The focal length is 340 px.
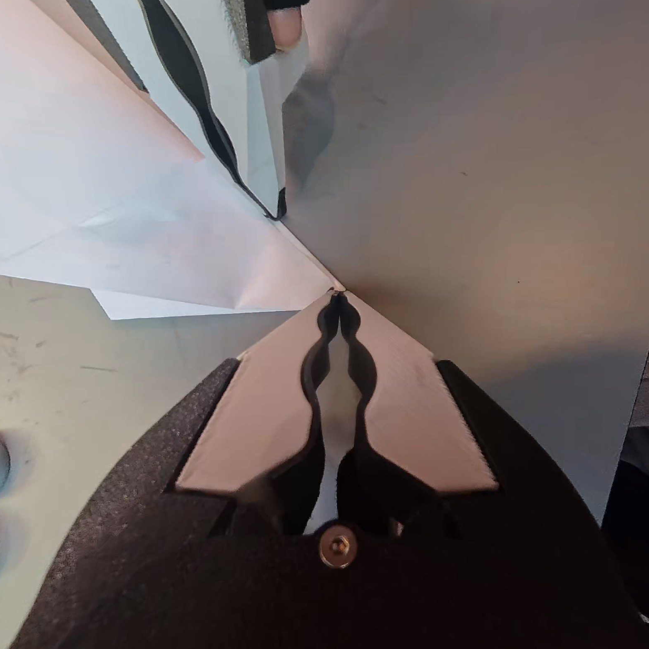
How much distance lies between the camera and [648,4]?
0.414ft

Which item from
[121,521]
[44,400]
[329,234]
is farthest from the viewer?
[44,400]

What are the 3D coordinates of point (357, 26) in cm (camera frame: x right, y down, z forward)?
(1.8, -15.1, 17.4)

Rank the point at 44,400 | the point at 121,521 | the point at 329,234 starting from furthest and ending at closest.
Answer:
the point at 44,400
the point at 329,234
the point at 121,521

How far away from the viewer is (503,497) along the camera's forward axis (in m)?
0.060

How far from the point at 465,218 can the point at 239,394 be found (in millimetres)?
117

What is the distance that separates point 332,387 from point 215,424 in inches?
3.06

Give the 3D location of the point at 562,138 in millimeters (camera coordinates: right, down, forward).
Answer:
(97, -75, 131)

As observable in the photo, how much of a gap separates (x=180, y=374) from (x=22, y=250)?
8.1 cm

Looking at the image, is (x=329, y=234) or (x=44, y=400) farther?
(x=44, y=400)

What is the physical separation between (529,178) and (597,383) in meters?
0.084

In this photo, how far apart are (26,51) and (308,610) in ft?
0.692

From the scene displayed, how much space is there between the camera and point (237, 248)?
0.177m

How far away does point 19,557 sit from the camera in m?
0.200

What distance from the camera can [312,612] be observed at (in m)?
0.044

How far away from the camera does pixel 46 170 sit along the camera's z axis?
5.52 inches

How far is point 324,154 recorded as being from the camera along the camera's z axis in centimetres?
17.0

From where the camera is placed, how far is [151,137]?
0.528 ft

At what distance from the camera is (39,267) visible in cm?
14.1

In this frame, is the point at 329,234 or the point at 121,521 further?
the point at 329,234

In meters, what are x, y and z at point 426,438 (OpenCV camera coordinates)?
(0.023, 0.025, 0.072)

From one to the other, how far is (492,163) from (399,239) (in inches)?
1.94
